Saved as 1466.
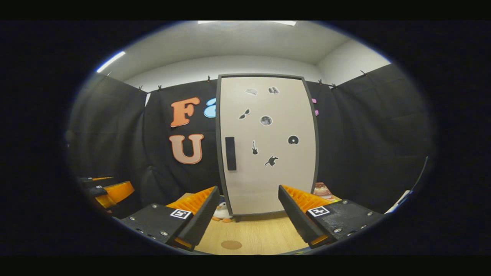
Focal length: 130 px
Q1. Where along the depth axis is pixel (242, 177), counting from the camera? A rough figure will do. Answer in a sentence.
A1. I'd estimate 46cm.

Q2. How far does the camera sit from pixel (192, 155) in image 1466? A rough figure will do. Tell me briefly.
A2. Close to 101cm.

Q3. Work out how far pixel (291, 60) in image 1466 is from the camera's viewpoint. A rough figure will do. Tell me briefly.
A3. About 171cm.

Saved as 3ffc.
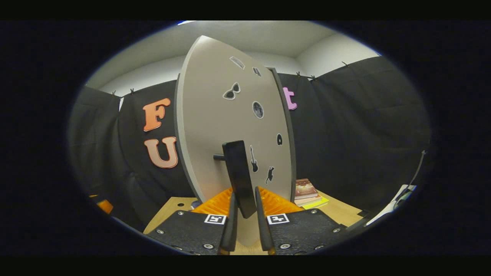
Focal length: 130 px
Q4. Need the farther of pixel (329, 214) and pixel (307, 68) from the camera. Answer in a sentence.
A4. Pixel (307, 68) is the farther one.

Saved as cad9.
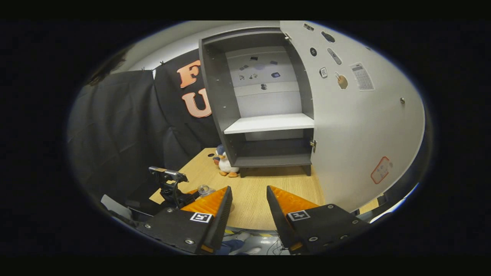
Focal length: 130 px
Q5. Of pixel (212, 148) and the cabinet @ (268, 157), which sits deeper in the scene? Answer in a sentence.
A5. Pixel (212, 148) is further away.

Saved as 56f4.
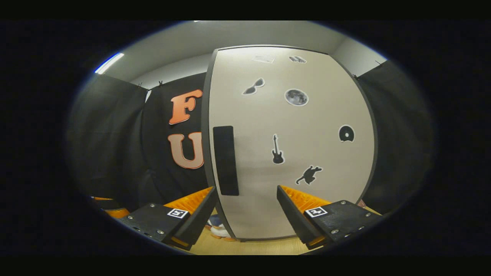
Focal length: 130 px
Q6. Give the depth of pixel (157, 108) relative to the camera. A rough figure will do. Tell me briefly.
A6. Roughly 93cm.

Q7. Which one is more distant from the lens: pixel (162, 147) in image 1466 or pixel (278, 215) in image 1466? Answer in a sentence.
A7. Pixel (162, 147) in image 1466 is more distant.

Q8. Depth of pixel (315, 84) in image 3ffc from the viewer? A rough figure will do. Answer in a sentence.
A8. The depth is 110cm.

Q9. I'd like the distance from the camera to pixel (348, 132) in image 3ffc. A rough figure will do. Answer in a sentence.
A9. It's about 90cm away.

